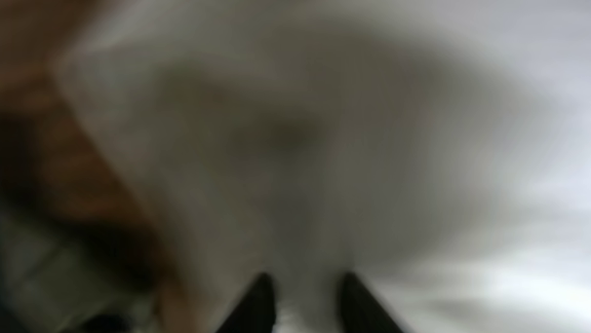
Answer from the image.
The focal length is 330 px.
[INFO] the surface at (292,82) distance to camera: 9.3 cm
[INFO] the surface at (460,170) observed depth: 8.8 cm
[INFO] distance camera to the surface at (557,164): 8.8 cm
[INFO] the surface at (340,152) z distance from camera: 9.1 cm
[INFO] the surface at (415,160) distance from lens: 8.9 cm
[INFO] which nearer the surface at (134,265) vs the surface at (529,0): the surface at (529,0)
